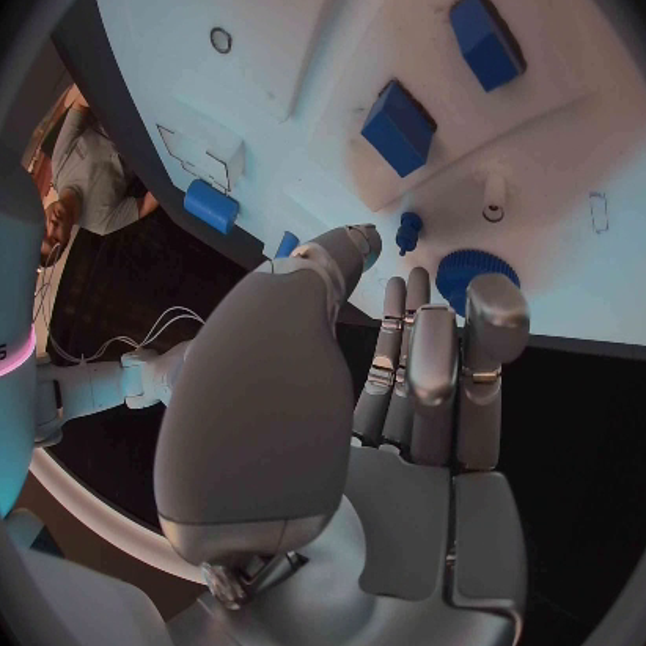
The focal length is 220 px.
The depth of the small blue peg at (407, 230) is 11.8 cm.
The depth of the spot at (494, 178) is 6.4 cm.
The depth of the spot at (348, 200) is 13.7 cm.
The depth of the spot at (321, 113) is 8.4 cm.
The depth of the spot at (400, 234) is 12.0 cm.
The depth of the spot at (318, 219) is 17.7 cm.
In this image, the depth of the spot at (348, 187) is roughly 12.0 cm.
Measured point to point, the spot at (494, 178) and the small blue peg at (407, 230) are 5.8 cm apart.
